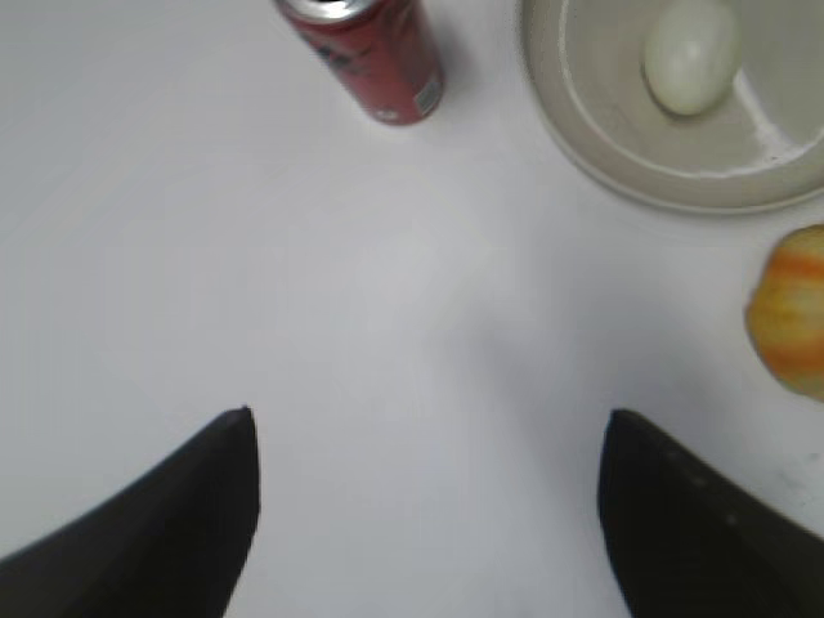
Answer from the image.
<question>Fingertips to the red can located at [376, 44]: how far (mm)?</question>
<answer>203 millimeters</answer>
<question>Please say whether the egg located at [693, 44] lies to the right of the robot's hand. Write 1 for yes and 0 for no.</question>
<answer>1</answer>
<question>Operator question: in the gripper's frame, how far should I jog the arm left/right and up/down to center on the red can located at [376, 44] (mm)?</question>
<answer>left by 19 millimeters / up by 72 millimeters</answer>
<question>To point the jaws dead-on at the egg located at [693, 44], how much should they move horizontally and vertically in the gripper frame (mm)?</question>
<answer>right by 141 millimeters / up by 72 millimeters</answer>
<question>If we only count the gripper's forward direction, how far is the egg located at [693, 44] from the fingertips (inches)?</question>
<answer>9.9 inches</answer>
